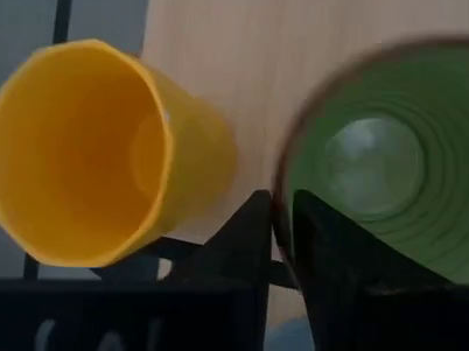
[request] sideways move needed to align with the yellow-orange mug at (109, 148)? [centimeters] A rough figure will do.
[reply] Centering the tool tip on the yellow-orange mug at (109, 148) calls for a sideways translation of 9 centimeters to the left.
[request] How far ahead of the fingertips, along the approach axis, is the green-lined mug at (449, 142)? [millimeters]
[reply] Along where the gripper points, the separation between its tips and the green-lined mug at (449, 142) is 28 millimeters.
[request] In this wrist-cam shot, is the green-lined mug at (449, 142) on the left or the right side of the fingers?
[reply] Measured against the claw, the green-lined mug at (449, 142) lies right.
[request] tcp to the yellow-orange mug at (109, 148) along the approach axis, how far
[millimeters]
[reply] The axial distance from the jaws to the yellow-orange mug at (109, 148) is 98 millimeters.
